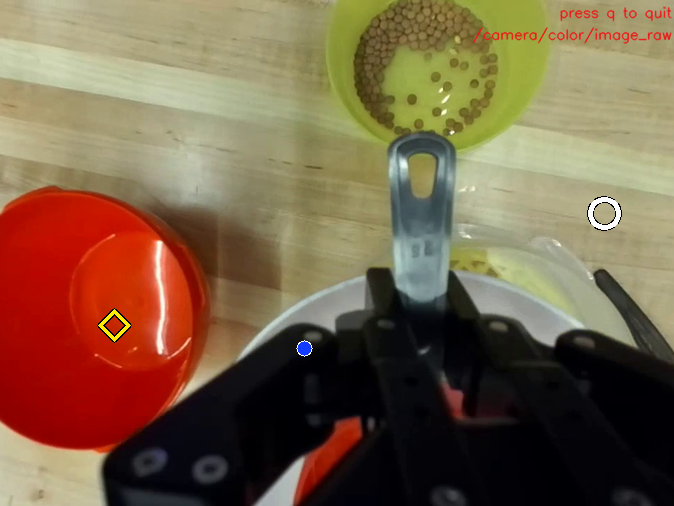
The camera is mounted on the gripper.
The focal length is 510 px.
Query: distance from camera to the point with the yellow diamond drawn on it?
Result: 34.3 cm
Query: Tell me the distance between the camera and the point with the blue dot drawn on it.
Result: 11.5 cm
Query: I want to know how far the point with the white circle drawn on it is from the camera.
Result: 31.5 cm
